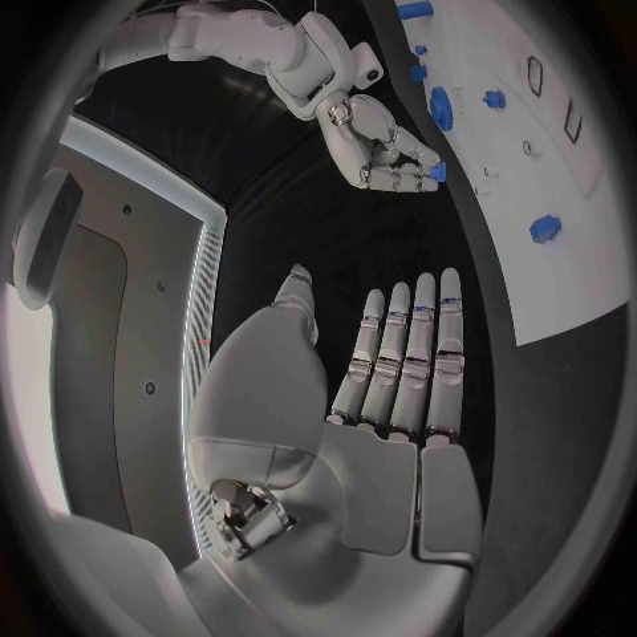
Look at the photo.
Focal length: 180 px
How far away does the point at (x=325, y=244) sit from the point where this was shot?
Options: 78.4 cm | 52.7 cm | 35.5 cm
78.4 cm
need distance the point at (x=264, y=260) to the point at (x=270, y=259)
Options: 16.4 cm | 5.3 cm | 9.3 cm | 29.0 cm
5.3 cm
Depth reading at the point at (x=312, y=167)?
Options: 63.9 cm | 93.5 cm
93.5 cm
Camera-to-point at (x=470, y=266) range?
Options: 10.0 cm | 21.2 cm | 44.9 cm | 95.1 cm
44.9 cm
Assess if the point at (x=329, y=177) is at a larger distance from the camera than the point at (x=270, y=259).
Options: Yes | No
No
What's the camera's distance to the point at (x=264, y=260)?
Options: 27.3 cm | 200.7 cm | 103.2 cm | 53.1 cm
103.2 cm
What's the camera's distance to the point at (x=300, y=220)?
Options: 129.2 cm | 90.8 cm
90.8 cm
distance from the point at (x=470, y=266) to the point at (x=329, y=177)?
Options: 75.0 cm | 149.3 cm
75.0 cm
